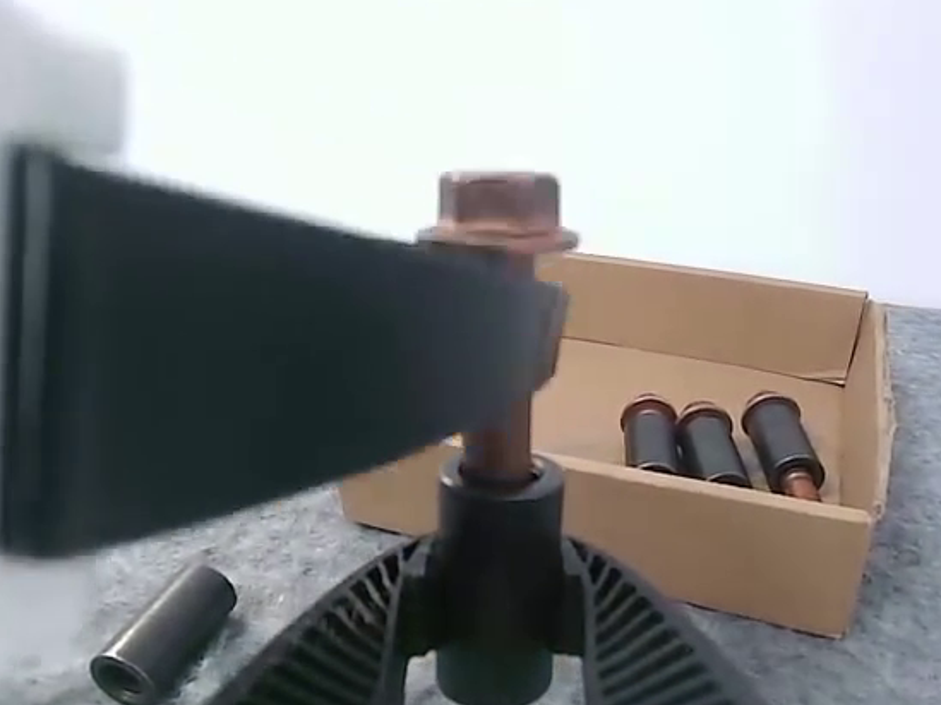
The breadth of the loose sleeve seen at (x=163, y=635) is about 19 millimeters.
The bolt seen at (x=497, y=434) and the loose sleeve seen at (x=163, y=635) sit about 143 millimeters from each other.
